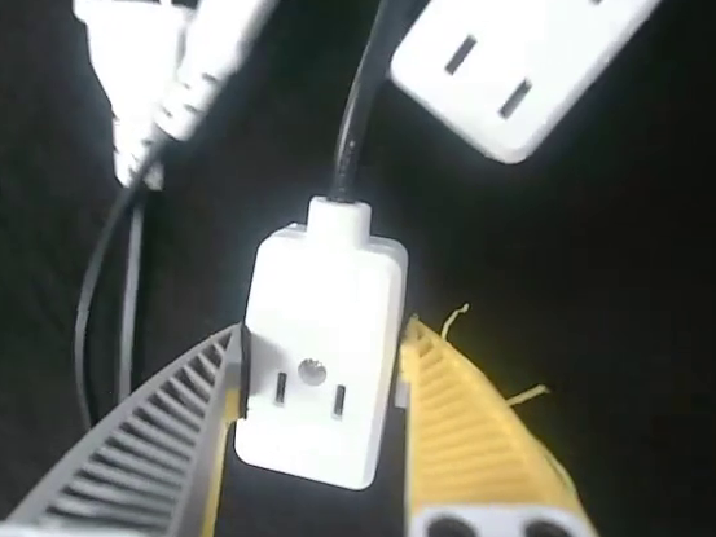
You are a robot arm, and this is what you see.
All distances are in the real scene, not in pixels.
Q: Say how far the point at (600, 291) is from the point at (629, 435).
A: roughly 3 cm
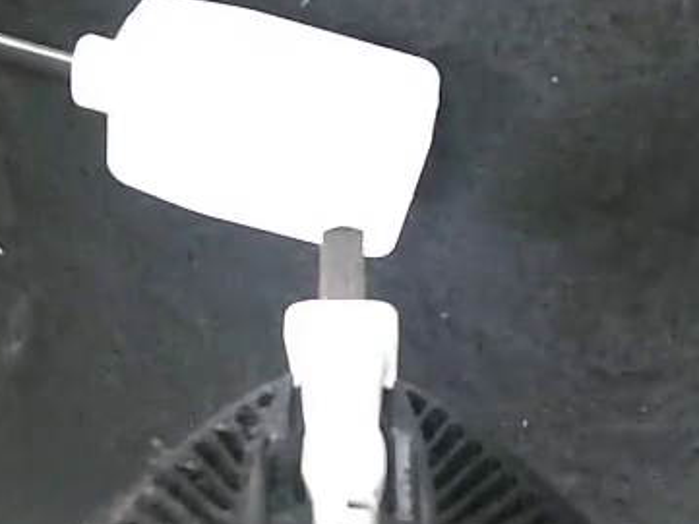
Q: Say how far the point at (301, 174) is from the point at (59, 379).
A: roughly 9 cm
